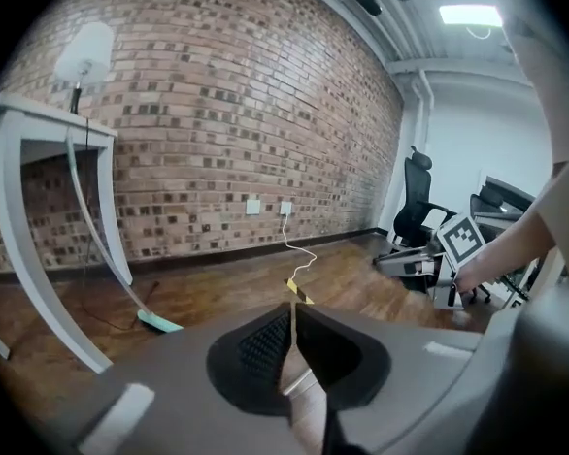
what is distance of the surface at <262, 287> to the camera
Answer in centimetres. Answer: roughly 79 cm
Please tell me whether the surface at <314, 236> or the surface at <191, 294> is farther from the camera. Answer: the surface at <314, 236>
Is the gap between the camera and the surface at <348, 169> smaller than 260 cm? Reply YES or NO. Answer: YES
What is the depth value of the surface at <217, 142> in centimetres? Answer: roughly 67 cm
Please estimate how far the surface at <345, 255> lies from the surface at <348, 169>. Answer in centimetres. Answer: roughly 85 cm
